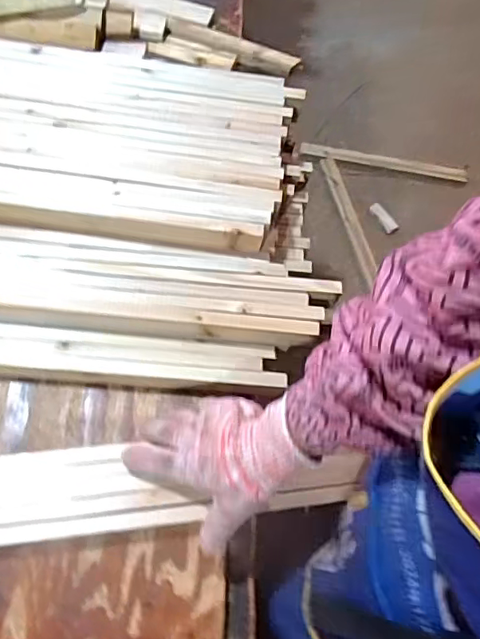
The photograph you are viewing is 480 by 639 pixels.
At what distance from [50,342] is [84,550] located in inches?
8.36

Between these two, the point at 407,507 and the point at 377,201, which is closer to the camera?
the point at 407,507

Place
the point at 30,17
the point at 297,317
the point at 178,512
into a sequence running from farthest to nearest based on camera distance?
1. the point at 30,17
2. the point at 297,317
3. the point at 178,512

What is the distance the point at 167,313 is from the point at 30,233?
0.580 ft

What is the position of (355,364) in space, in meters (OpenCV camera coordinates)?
(0.079, 0.030, 0.404)

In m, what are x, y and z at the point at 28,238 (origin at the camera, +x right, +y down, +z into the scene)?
(-0.235, -0.091, 0.557)

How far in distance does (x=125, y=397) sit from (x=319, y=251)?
102.3 cm

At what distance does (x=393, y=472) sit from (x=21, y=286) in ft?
1.290

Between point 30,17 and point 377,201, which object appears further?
point 377,201

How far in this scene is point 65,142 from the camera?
0.566 m

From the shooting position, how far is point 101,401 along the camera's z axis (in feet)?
1.909

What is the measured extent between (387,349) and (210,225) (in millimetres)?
252

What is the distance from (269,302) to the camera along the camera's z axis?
0.572 meters

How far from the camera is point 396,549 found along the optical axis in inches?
17.43

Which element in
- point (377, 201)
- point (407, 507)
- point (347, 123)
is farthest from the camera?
point (347, 123)

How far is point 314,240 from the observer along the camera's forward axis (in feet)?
4.993

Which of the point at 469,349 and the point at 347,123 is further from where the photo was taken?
the point at 347,123

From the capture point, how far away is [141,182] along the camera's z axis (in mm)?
558

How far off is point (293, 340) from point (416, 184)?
48.47 inches

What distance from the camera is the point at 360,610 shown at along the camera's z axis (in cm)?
46.2

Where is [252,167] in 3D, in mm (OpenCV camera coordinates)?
(8, -169, 585)

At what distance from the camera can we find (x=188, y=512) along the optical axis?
519 millimetres

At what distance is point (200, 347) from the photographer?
586 millimetres
